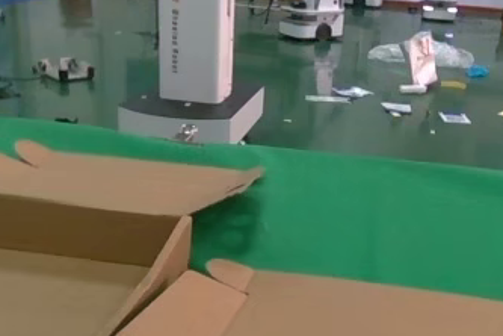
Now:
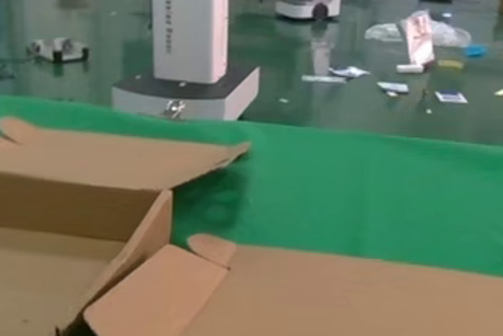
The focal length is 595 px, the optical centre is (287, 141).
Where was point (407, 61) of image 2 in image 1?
[410, 81]
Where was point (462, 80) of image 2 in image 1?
[465, 101]
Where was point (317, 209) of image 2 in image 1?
[332, 234]
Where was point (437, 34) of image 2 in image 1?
[439, 54]
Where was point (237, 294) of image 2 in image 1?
[258, 320]
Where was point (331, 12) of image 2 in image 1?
[334, 33]
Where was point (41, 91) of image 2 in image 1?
[47, 110]
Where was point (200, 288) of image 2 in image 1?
[221, 313]
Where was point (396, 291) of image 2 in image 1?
[413, 317]
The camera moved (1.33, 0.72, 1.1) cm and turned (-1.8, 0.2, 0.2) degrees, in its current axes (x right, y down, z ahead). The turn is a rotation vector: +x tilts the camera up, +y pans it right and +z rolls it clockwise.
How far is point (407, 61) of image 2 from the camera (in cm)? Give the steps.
Same point in image 1: (410, 81)
Lens distortion: small
Without the rotation = (410, 81) rotated by (1.8, -0.2, -0.2) degrees = (408, 62)
Parallax in x = 408 - 407 = 1 px, too small to triangulate
Estimated depth ≈ 437.2 cm
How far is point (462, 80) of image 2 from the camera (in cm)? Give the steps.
Same point in image 1: (465, 101)
Lens distortion: small
Without the rotation = (465, 101) rotated by (1.8, -0.2, -0.2) degrees = (463, 82)
Parallax in y = 82 - 80 = 2 px, too small to triangulate
Estimated depth ≈ 396.6 cm
